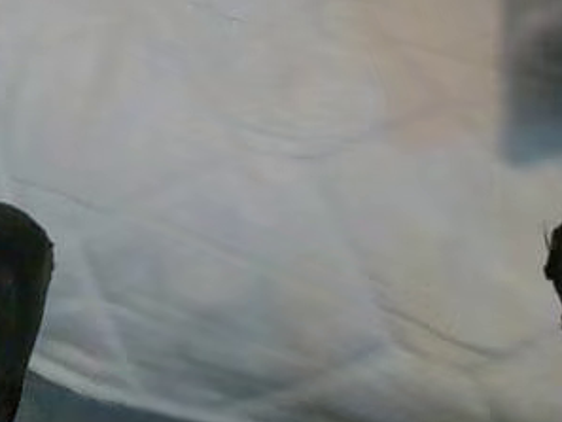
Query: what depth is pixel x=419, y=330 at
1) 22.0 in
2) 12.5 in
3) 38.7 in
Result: 2)
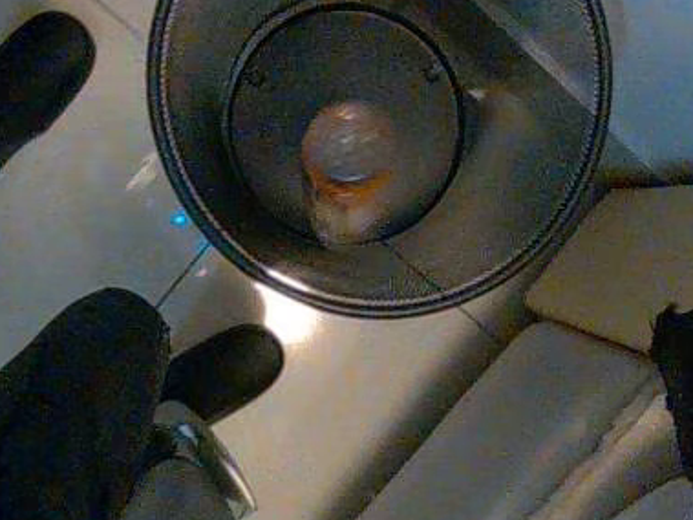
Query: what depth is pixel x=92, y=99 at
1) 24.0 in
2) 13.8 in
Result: 1)
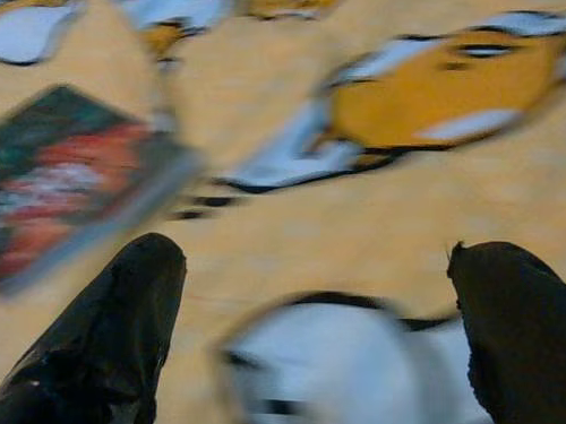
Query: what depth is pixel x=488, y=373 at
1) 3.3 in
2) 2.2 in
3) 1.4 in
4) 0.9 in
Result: 1)
